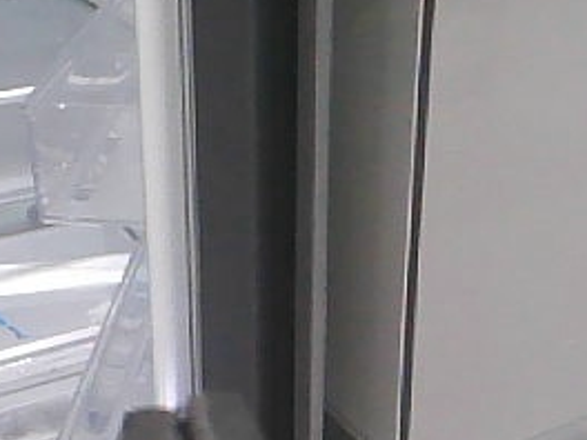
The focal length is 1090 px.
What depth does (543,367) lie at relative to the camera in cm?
146.2

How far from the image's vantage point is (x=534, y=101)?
126.9 centimetres

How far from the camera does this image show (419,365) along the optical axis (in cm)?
131.8

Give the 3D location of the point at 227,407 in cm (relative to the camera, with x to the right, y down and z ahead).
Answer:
(-0.7, 1.9, 10.9)

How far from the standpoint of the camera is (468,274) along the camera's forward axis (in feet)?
4.298

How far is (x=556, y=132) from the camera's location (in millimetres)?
1311

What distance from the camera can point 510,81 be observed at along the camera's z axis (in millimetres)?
1231

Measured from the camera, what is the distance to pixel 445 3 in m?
1.133

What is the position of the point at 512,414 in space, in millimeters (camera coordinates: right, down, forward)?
(280, 250, 1459)

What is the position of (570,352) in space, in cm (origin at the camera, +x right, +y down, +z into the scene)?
(36.0, 17.2, 148.5)

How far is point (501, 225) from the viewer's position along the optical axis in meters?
1.312

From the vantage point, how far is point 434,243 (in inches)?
49.43
